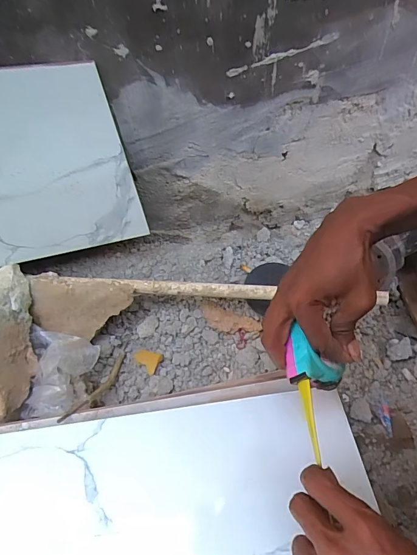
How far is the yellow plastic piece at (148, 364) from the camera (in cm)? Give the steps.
Edges: (135, 353), (158, 366)
True size: about 4.0 cm
Size in the image = sqrt((158 - 135)^2 + (366 - 353)^2) = 26 px
Focal length: about 370 px
Depth = focal length * true size / size in the image = 370 * 4.0 / 26 = 56.9 cm
